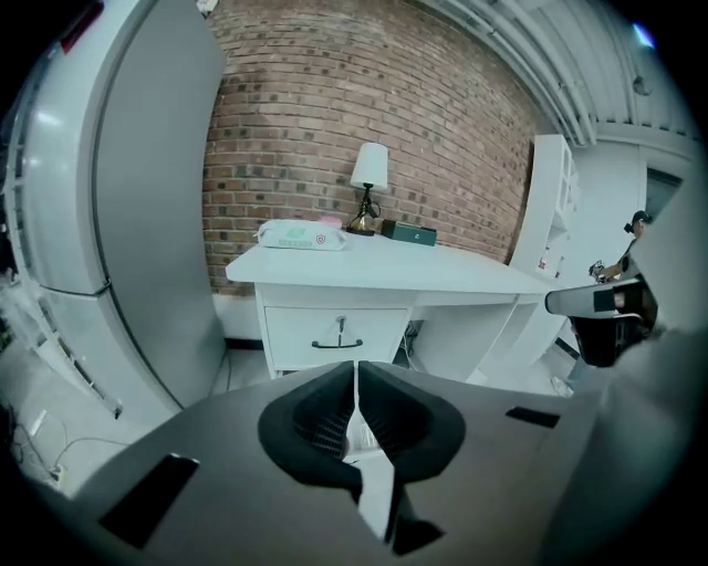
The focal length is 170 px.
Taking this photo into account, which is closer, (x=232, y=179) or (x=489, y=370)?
(x=232, y=179)

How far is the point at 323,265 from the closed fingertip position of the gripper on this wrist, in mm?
207

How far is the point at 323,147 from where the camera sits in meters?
0.663

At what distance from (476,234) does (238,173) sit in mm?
1557

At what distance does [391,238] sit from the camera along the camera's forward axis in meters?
0.784

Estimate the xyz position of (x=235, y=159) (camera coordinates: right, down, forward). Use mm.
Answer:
(-563, -571, 581)

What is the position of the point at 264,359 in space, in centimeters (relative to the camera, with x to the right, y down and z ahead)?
(-57.0, 50.2, 92.6)

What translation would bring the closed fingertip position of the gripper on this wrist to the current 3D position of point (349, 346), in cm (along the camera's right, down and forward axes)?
(-2.2, 10.3, 27.0)

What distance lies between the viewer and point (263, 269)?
0.781ft

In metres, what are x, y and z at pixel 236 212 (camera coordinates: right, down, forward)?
(-0.584, -0.335, 0.687)

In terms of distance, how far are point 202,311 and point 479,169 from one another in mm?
1886

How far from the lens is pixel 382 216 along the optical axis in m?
0.874

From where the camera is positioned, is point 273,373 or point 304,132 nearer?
point 273,373

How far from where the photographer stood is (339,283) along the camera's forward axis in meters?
0.252

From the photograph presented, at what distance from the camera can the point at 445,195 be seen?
90.5cm

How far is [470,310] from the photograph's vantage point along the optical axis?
0.745 m

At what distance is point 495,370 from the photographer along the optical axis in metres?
0.831

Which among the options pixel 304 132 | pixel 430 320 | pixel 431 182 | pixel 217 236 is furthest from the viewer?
pixel 430 320

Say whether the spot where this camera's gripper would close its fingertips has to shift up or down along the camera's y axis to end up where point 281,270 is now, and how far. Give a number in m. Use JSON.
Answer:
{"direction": "up", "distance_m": 0.070}

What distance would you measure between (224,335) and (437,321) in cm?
136.3

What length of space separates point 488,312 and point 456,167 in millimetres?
889

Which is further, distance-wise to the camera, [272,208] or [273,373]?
[272,208]

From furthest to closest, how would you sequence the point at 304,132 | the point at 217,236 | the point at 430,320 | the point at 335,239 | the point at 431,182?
the point at 430,320, the point at 431,182, the point at 217,236, the point at 304,132, the point at 335,239

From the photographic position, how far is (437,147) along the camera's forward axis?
770mm

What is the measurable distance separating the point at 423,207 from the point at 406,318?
30.89 inches

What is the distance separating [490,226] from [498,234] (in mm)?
160

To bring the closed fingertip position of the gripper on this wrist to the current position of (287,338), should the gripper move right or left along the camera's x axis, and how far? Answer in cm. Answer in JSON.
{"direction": "left", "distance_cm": 16.3}
